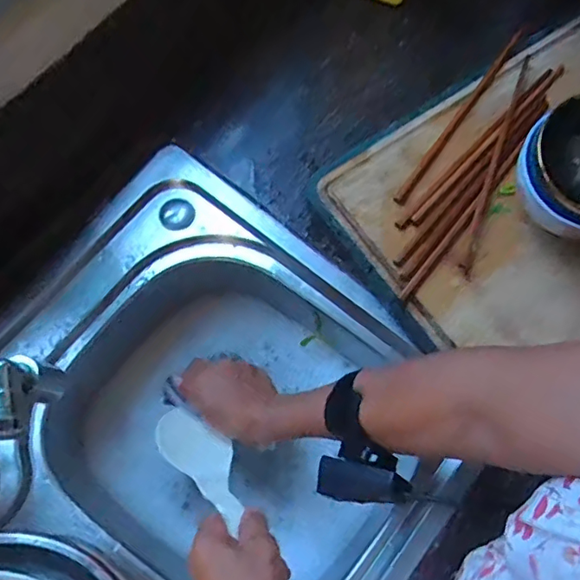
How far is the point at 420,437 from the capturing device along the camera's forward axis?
13.83 inches

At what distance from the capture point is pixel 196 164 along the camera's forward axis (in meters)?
0.544

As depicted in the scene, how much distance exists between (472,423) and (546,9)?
22.63 inches

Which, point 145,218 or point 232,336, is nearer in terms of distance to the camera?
point 145,218

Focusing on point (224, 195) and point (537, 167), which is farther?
point (224, 195)

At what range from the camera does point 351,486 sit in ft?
1.284

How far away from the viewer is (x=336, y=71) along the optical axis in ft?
1.922

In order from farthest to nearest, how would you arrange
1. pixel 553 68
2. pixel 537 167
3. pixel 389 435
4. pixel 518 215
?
pixel 553 68, pixel 518 215, pixel 537 167, pixel 389 435

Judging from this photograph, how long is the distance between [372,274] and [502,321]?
0.127 meters

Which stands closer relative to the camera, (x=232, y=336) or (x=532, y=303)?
(x=532, y=303)

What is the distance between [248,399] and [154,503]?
0.170 meters

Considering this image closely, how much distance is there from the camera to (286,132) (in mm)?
577

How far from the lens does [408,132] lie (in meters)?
0.517

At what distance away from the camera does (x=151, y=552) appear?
1.643ft

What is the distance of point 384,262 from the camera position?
487mm

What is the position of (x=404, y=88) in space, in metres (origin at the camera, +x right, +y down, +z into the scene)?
(0.125, -0.213, 0.583)

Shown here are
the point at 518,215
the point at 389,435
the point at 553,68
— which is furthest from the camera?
the point at 553,68

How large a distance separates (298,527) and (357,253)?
290 mm

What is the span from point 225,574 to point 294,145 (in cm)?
40.5

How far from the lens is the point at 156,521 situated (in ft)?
1.715

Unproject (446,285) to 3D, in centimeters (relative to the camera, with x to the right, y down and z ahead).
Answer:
(14.5, -0.4, 48.0)

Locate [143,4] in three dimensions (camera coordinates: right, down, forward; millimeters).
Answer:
(-133, -261, 539)

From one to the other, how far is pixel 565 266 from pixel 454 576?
0.287 meters
